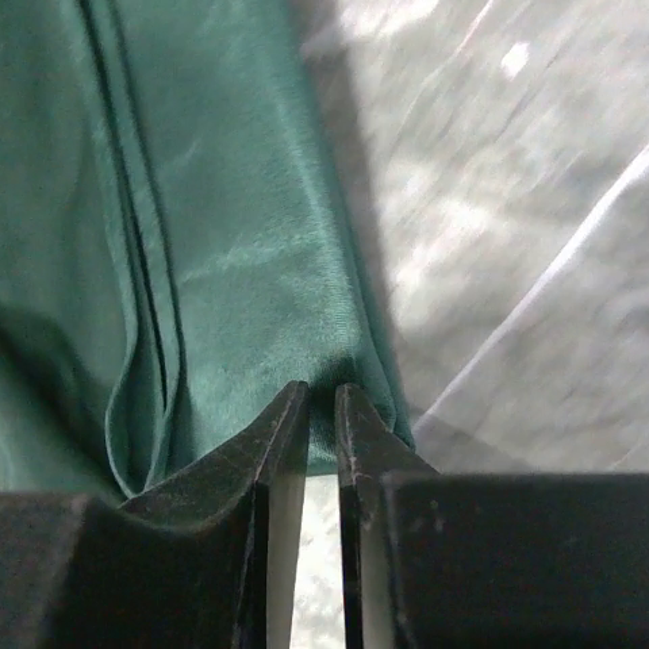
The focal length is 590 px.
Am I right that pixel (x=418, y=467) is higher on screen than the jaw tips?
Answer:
No
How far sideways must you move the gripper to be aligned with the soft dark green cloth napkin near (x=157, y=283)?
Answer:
Left: 5.1 cm
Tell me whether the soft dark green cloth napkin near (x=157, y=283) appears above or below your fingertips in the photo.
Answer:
Above
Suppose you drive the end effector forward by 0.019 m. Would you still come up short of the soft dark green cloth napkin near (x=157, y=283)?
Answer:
Yes
